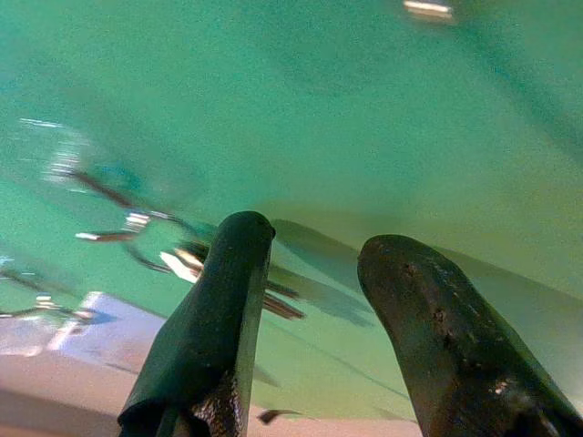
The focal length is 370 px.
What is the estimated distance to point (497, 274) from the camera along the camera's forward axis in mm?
114

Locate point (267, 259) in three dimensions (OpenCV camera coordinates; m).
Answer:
(-0.006, 0.012, 0.096)

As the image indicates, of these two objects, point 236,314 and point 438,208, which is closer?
point 236,314

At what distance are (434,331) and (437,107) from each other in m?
0.043

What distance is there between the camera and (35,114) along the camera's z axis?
0.297ft

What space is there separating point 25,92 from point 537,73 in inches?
4.23

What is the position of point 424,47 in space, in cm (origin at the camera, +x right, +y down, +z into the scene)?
(2.4, -3.0, 6.6)

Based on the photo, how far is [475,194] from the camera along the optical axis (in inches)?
3.55

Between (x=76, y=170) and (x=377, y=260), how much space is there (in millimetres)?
87

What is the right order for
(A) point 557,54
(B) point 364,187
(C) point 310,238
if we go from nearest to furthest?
(A) point 557,54
(B) point 364,187
(C) point 310,238

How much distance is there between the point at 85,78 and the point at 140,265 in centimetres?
8.5

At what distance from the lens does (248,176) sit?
0.321 feet

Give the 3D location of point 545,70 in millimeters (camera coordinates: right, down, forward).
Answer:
(44, -25, 65)

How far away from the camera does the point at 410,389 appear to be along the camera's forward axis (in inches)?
3.07

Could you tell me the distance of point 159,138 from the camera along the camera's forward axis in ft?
0.304

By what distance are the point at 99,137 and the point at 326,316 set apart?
0.109m

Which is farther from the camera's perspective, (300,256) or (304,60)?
(300,256)

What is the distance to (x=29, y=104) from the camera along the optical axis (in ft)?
0.288

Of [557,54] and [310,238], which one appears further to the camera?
[310,238]

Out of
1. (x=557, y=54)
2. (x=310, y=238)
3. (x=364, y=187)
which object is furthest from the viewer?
(x=310, y=238)

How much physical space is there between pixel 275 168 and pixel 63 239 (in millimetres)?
98

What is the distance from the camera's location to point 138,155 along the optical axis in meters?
0.098

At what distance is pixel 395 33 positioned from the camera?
0.065 m
